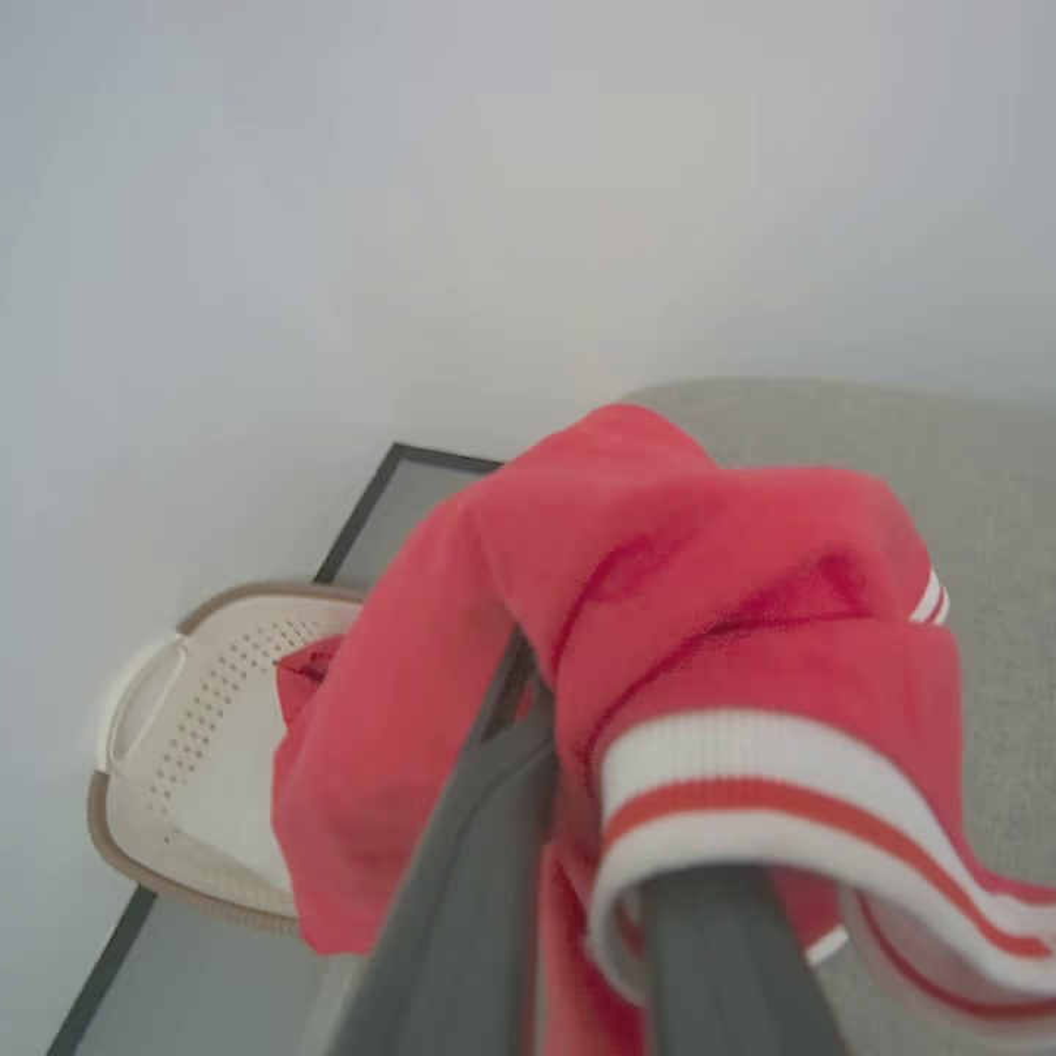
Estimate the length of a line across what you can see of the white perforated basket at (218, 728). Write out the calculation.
Actual size ~ 26.3 cm
Edge pixels: (185, 899), (246, 587)
Apparent size = sqrt((246 - 185)**2 + (899 - 587)**2) = 318 px
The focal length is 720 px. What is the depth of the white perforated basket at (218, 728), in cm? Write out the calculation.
Distance from the camera = focal length * actual size / apparent size = 720 * 26.3 / 318 = 59.5 cm
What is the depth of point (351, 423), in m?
0.780
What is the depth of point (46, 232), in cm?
44.3
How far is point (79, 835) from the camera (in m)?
0.588
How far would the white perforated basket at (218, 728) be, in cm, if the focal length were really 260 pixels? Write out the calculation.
Distance from the camera = focal length * actual size / apparent size = 260 * 26.3 / 318 = 21.5 cm
